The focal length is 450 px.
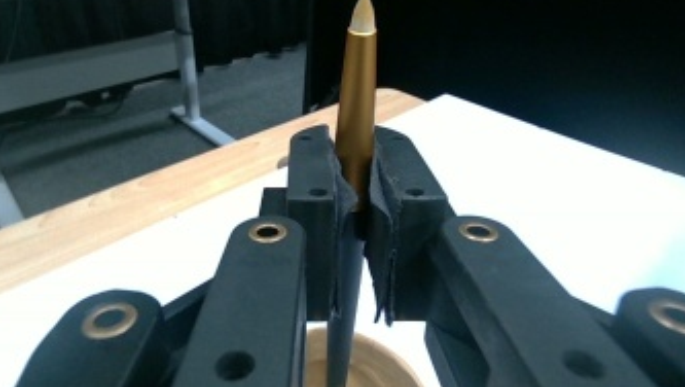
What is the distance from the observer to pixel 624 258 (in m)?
0.357

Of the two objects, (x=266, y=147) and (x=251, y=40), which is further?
(x=251, y=40)

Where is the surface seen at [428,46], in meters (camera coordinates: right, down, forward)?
(0.225, -0.387, 1.181)

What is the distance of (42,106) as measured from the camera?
5.921ft

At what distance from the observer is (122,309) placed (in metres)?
0.060

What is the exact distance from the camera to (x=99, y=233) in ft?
1.114

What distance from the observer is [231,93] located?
2257 mm

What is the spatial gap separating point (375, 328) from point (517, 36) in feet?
2.921

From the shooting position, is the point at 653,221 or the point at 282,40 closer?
the point at 653,221

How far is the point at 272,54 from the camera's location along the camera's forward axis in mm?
2756

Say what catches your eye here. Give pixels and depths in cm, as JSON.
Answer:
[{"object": "gold-tipped pen", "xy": [354, 91], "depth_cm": 9.7}]

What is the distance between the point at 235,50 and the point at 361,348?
2.576 meters

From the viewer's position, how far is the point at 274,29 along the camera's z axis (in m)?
2.674

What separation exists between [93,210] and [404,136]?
1.117 ft

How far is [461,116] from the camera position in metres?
0.561

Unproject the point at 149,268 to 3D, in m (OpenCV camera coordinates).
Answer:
(-0.133, 0.051, 0.299)

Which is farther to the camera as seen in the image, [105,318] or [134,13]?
[134,13]

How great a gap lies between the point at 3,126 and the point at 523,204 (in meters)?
2.054
